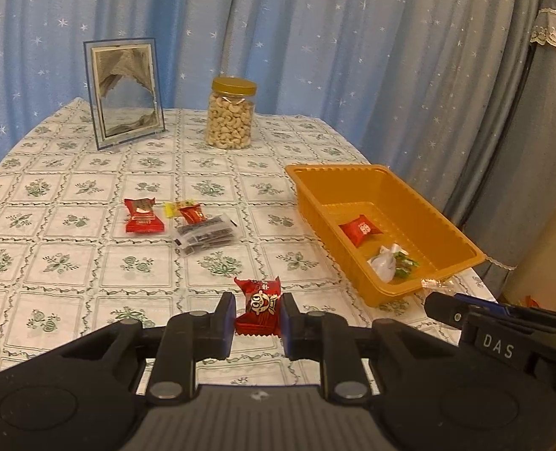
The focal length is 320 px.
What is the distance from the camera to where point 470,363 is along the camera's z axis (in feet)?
0.209

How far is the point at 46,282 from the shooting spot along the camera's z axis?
0.946 ft

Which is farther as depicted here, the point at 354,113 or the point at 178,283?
the point at 354,113

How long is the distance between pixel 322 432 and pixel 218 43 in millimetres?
903

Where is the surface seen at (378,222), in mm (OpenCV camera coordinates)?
(173, -4, 527)

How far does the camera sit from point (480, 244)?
4.054 feet

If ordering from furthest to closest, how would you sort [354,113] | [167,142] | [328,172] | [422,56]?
[354,113]
[422,56]
[167,142]
[328,172]

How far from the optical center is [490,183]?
1180 mm

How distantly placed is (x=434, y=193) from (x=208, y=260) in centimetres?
130.5

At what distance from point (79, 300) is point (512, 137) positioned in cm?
150.1

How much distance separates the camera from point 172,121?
2.398ft

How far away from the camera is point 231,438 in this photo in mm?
47

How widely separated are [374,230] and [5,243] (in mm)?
535

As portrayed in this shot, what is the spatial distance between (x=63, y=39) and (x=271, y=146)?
26.78 inches

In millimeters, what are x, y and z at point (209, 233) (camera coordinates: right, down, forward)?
(-85, 10, 389)

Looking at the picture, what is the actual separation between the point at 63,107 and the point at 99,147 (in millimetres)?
326

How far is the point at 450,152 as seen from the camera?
4.098ft

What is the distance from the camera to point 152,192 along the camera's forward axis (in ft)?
1.537

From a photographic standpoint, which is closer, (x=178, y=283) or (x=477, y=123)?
(x=178, y=283)

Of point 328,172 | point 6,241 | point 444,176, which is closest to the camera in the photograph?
point 6,241

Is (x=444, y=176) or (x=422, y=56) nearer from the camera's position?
(x=422, y=56)

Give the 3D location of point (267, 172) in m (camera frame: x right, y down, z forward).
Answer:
(-0.020, -0.099, 0.584)

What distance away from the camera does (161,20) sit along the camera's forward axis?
721mm
